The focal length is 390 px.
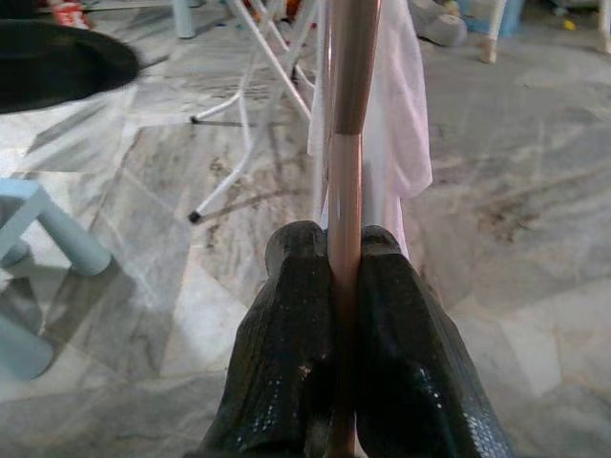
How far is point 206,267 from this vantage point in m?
1.017

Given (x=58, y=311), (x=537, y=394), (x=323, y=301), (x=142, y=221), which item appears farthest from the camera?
(x=142, y=221)

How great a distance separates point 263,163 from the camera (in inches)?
50.40

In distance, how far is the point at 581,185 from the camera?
45.93 inches

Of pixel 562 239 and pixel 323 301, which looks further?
pixel 562 239

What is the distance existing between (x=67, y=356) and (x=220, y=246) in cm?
42.8

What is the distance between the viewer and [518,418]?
2.523 feet

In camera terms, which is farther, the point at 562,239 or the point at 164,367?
the point at 562,239

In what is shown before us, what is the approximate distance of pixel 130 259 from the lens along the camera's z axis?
41.17 inches

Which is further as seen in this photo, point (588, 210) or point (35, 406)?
point (588, 210)

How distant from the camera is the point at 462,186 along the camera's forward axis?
1176mm

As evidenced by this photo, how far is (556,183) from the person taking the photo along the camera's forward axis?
3.845 feet

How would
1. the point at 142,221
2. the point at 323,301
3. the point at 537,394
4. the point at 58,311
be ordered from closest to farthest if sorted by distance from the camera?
the point at 323,301
the point at 537,394
the point at 58,311
the point at 142,221

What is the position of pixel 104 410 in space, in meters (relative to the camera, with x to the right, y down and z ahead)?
(-0.419, 0.387, 0.816)

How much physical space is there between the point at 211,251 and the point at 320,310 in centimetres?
102.3

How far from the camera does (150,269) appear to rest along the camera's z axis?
102.2 centimetres

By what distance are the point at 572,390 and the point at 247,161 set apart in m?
0.930

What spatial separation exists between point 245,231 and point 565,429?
83.9 centimetres

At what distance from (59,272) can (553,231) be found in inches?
51.94

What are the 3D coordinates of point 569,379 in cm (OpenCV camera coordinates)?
(54.9, 32.0, 81.2)

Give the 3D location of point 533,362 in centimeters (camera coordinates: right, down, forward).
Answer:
(48.5, 29.1, 83.1)

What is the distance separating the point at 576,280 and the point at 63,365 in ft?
3.990

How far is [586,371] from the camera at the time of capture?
82.1cm
